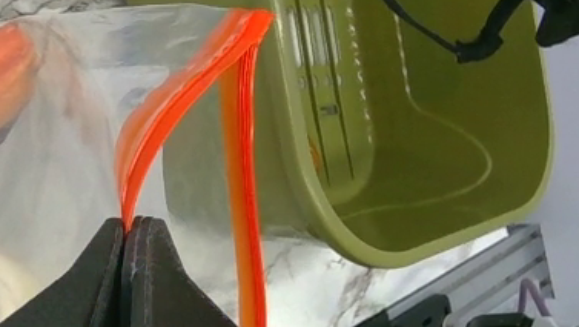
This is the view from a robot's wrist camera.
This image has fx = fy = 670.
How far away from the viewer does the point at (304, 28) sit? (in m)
0.558 m.
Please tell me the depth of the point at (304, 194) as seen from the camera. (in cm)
32.6 cm.
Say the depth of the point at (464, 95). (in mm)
553 mm.
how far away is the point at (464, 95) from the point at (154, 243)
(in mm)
464 mm.
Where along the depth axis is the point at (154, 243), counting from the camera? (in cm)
12.2 cm.
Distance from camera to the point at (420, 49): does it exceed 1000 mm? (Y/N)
N.
